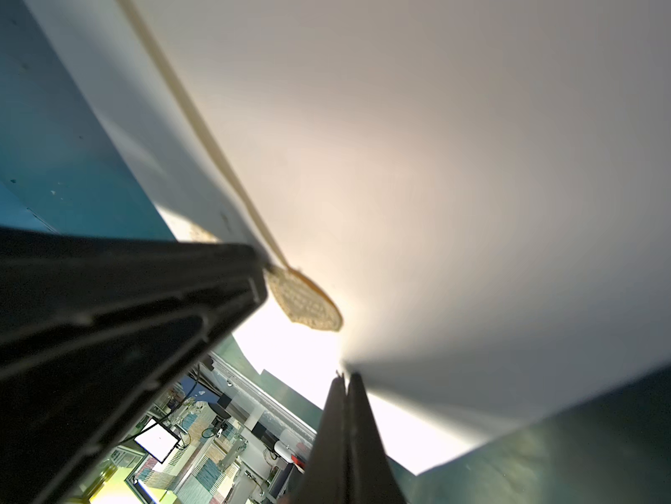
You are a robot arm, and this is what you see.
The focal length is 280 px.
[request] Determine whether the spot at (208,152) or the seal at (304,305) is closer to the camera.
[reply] Between the spot at (208,152) and the seal at (304,305), the one closer to the camera is the spot at (208,152).
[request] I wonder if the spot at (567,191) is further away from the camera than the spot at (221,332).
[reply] no
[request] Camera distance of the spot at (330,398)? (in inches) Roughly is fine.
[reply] The z-distance from the camera to the spot at (330,398) is 3 in.
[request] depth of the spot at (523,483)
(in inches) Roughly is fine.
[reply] Measured from the camera, the spot at (523,483) is 4 in away.
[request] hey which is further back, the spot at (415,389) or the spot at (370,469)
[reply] Depth comparison of the spot at (415,389) and the spot at (370,469): the farther is the spot at (415,389).
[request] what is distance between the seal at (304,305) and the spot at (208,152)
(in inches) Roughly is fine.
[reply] The seal at (304,305) and the spot at (208,152) are 2 in apart.
